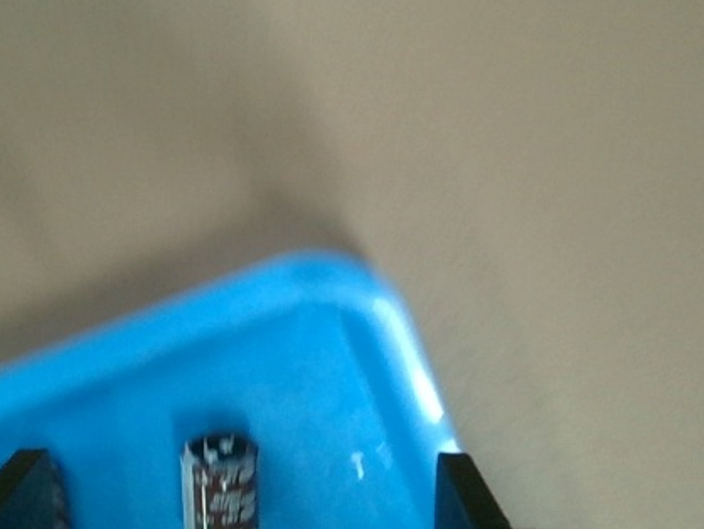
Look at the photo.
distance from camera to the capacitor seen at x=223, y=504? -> 9.7 in
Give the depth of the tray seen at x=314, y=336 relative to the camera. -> 10.3 in
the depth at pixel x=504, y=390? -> 10.9 in
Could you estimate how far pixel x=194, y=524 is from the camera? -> 9.8 in
